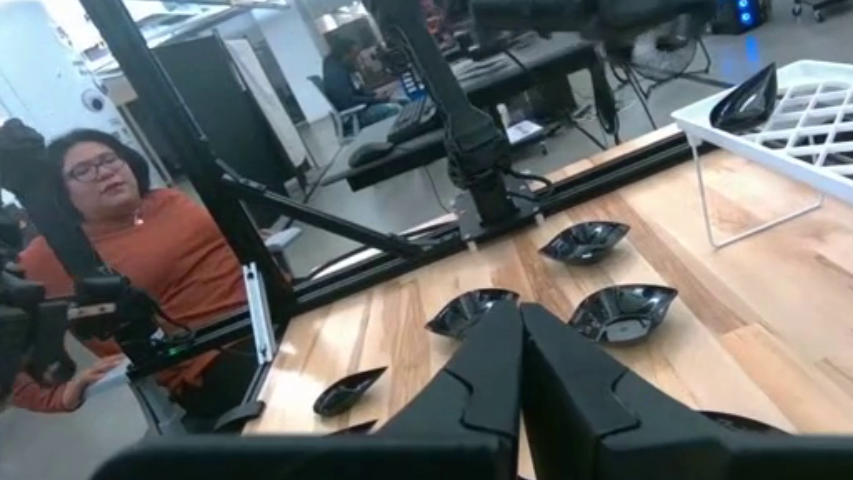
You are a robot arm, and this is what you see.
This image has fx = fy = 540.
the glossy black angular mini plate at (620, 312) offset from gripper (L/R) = right by 13.5 cm
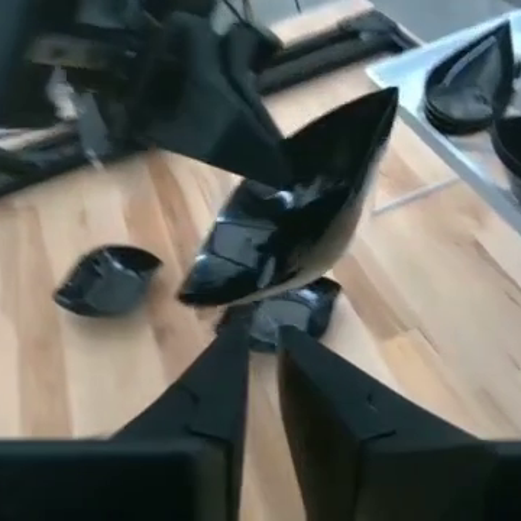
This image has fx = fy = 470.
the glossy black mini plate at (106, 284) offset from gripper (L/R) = left by 11.7 cm
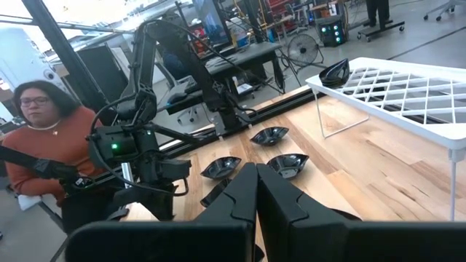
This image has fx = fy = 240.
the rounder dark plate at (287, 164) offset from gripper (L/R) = right by 10.5 cm
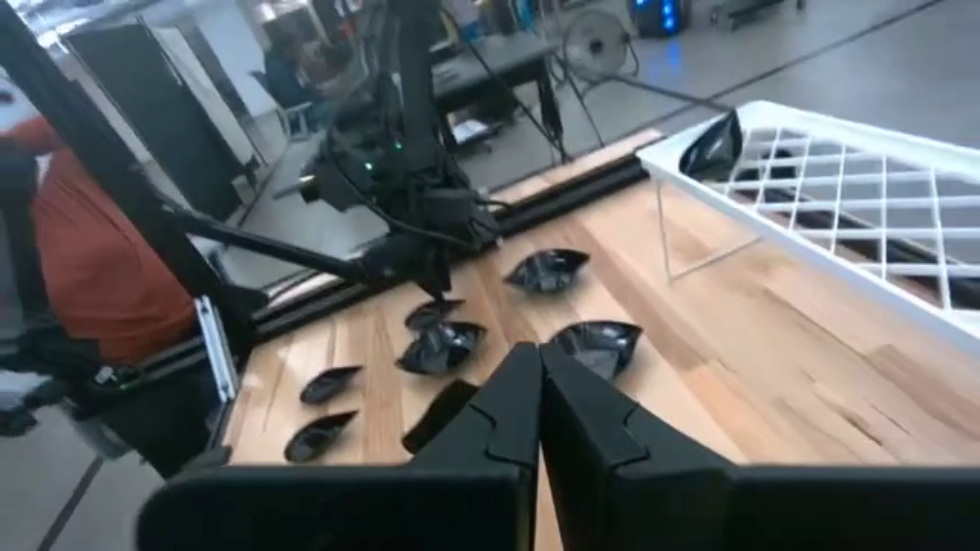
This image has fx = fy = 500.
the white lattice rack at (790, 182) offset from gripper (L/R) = right by 21.9 cm
